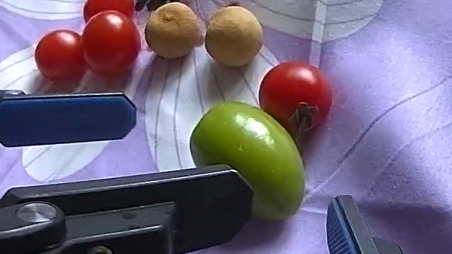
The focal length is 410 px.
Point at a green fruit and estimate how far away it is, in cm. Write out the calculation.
Location: (237, 135)
Edges: (205, 115), (302, 200)
Size in pixels = √((302 - 205)² + (200 - 115)²) = 129 px
Physical size ≈ 4.3 cm
Depth = focal length · physical size / size in pixels = 410 · 4.3 / 129 = 13.7 cm
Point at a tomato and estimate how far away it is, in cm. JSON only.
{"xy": [110, 35], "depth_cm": 18.1}
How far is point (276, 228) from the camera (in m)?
0.136
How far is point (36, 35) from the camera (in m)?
0.214
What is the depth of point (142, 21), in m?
0.214
